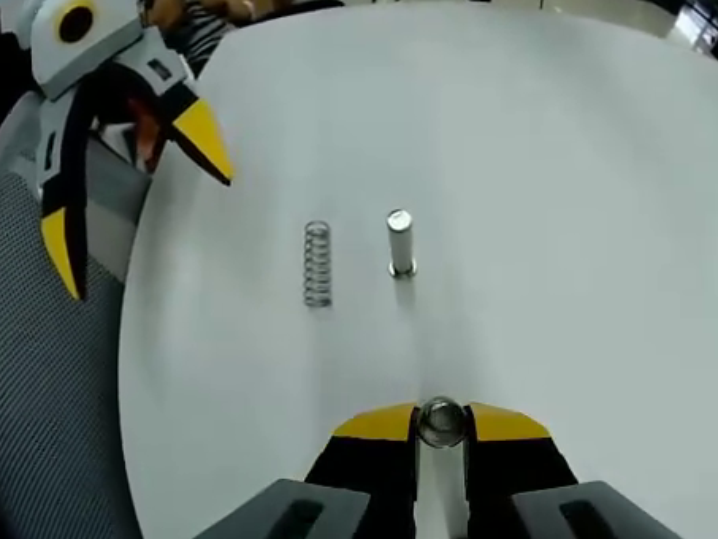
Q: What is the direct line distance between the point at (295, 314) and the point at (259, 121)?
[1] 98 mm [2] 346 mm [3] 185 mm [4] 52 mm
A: [3] 185 mm
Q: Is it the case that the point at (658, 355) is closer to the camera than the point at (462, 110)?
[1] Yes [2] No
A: [1] Yes
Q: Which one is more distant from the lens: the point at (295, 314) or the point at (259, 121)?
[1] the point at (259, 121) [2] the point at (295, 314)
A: [1] the point at (259, 121)
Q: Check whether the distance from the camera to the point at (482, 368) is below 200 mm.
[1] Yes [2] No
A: [1] Yes
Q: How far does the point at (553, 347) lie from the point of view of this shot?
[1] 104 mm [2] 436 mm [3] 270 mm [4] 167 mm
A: [4] 167 mm
